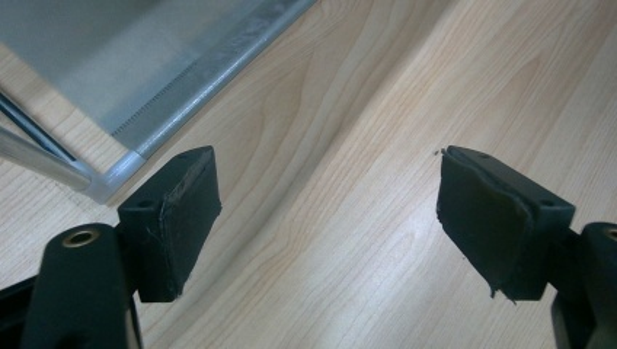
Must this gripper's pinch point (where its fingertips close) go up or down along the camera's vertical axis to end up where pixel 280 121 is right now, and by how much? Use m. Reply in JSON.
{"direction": "up", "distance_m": 0.032}

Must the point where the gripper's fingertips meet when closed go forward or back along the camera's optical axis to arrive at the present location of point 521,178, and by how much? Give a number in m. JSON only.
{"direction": "back", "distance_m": 0.027}

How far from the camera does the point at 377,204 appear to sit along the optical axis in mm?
207

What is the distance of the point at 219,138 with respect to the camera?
0.675 feet

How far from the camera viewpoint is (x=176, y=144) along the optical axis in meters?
0.201

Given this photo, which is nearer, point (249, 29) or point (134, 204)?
point (134, 204)

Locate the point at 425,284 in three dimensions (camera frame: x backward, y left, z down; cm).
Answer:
(-19.7, -7.3, 6.9)

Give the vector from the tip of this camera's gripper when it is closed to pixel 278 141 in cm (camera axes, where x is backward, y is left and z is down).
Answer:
(-10.3, 2.5, -1.7)

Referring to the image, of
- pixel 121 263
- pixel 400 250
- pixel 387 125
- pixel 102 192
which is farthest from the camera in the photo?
pixel 387 125

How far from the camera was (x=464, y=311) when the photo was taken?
0.195 m

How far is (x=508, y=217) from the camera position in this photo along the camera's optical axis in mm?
74

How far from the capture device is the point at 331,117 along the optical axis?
0.221m

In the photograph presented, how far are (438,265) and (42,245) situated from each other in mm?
234

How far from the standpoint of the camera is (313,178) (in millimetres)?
207

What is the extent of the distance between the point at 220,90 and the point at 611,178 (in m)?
0.296

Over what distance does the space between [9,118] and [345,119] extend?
0.692 ft

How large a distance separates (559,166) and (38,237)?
34.6cm

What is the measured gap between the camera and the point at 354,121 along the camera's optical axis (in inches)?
8.75

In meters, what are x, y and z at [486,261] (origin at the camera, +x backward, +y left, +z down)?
(-0.083, -0.047, 0.023)

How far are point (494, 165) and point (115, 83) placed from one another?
0.222m

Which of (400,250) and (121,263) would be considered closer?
(121,263)

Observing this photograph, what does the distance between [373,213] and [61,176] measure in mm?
169

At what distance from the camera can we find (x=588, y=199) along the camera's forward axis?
229mm

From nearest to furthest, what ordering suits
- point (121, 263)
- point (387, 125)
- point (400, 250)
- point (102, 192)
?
point (121, 263) → point (102, 192) → point (400, 250) → point (387, 125)

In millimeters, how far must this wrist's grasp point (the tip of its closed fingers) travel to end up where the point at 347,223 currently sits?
102

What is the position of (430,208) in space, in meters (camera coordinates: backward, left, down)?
(-0.211, -0.081, 0.023)

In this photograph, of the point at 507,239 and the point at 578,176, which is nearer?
the point at 507,239
